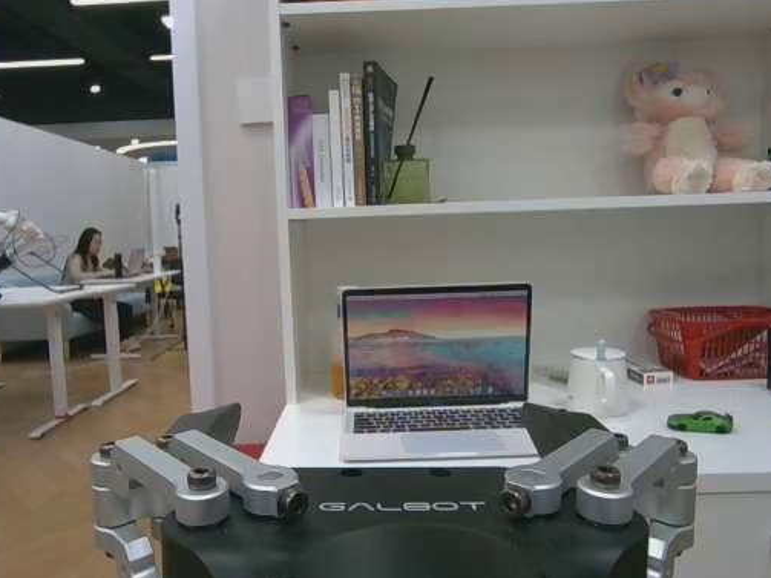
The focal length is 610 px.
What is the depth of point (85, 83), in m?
6.36
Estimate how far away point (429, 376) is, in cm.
98.0
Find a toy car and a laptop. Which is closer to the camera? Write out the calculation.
Toy car: pixel (711, 422), depth ≈ 84.6 cm
Laptop: pixel (436, 356), depth ≈ 97.2 cm
Depths: 84.6 < 97.2
Closer to the camera: toy car
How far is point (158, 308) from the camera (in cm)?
604.2
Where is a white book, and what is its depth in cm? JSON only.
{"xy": [334, 92], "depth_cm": 107.3}
